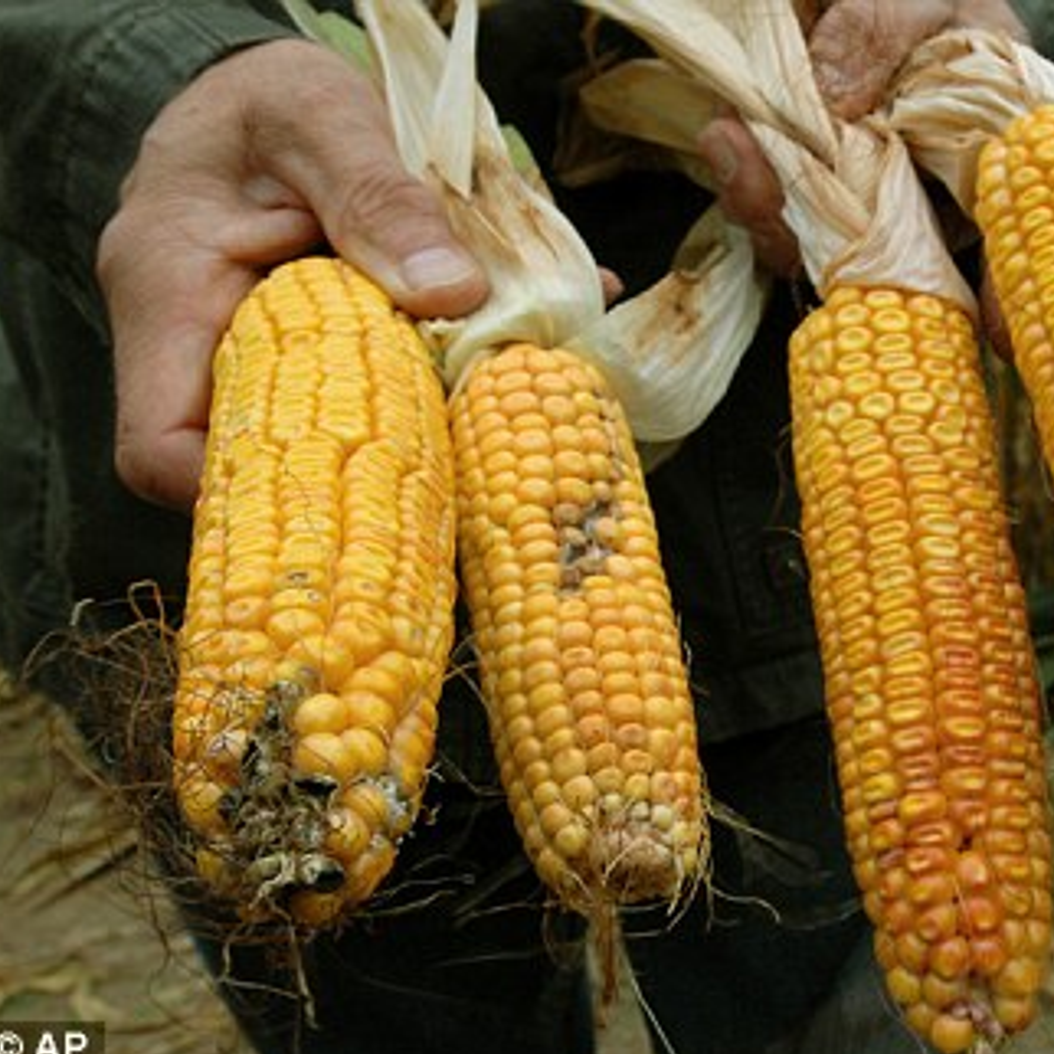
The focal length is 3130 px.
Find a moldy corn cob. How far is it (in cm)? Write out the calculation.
Location: (312, 594)
Edge pixels: (292, 914), (332, 260)
Size in pixels = sqrt((332 - 292)^2 + (914 - 260)^2) = 655 px
Real size ≈ 15.6 cm
Distance from the camera = focal length * real size / size in pixels = 3130 * 15.6 / 655 = 74.5 cm
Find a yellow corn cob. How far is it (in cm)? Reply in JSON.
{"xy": [927, 662], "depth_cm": 78.9}
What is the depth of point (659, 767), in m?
0.759
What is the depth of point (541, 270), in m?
0.862
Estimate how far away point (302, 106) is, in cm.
86.6
